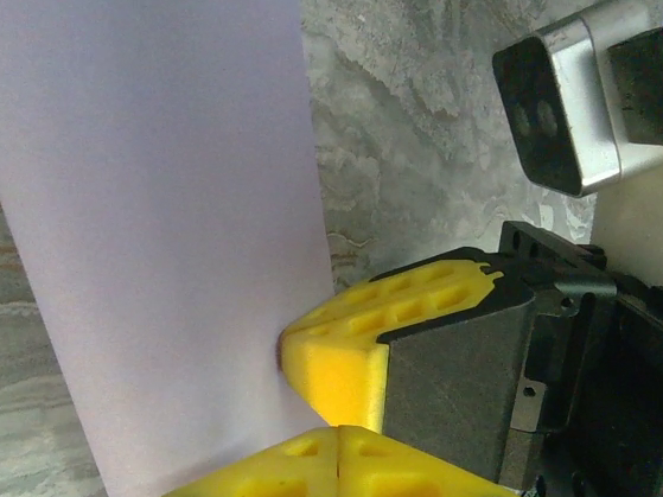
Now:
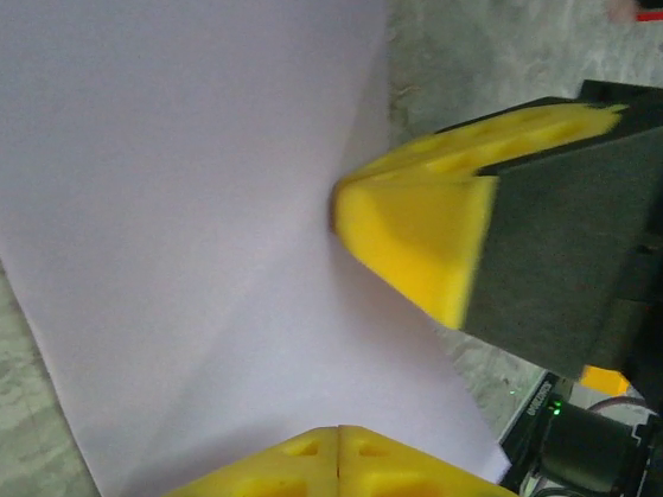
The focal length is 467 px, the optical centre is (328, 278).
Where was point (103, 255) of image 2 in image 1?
[121, 390]
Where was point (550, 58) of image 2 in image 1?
[507, 193]
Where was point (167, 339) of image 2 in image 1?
[163, 449]
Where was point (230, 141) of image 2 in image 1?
[219, 300]
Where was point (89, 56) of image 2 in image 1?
[123, 260]
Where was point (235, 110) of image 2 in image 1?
[223, 279]
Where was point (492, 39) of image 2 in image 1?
[446, 190]
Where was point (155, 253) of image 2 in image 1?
[159, 385]
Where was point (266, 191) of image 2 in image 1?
[246, 332]
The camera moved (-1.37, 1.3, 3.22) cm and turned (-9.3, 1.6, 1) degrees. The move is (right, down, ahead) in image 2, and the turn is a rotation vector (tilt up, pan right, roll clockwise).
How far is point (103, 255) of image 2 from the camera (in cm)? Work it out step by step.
In image 1: (121, 390)
Lens distortion: small
With the camera's turn undone = (121, 390) rotated by (9.3, -1.6, -1) degrees = (112, 317)
Parallax in y = 317 - 255 = 62 px
Pixels from centre = 317 - 278 = 39 px
Depth = (focal length · move down - pixels from centre · move ahead) / parallax = (467 · 1.3 - 39 · 3.22) / 62 = (607.1 - 125.58) / 62 = 481.52 / 62 = 7.8 cm
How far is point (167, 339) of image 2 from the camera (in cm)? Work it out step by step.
In image 1: (163, 449)
Lens distortion: small
With the camera's turn undone = (163, 449) rotated by (9.3, -1.6, -1) degrees = (158, 371)
Parallax in y = 371 - 339 = 32 px
Pixels from centre = 371 - 278 = 93 px
Depth = (focal length · move down - pixels from centre · move ahead) / parallax = (467 · 1.3 - 93 · 3.22) / 32 = (607.1 - 299.46) / 32 = 307.64 / 32 = 9.6 cm
